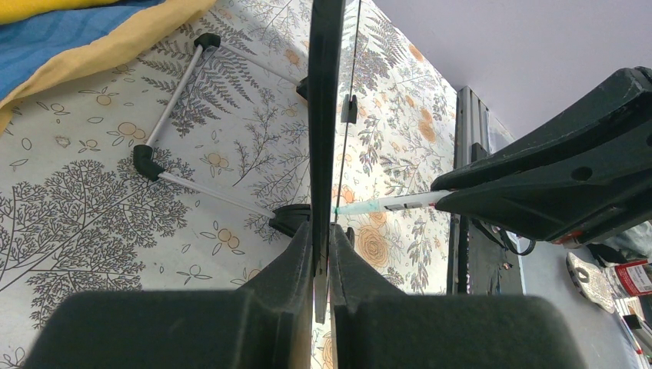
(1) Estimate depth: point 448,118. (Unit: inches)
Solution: Roughly 23.0 inches
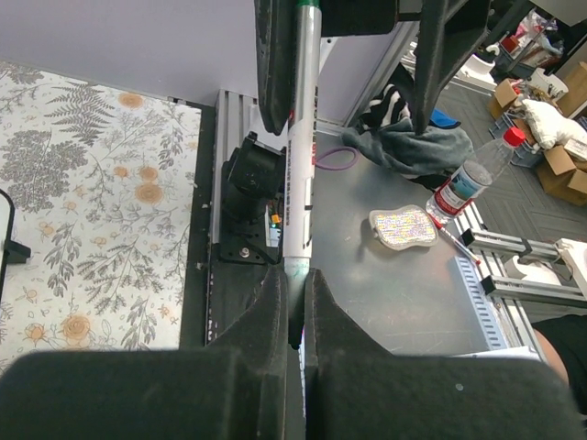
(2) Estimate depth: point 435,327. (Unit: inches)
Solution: Roughly 24.9 inches
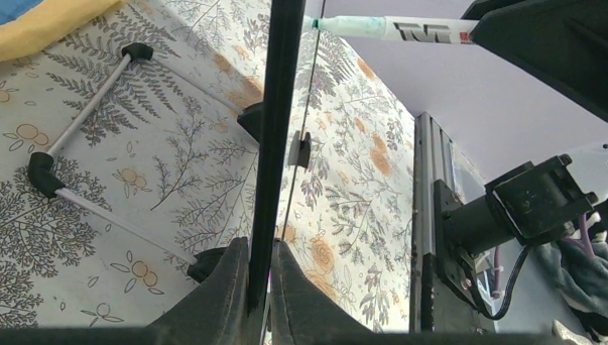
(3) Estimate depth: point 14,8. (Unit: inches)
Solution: Roughly 9.0 inches
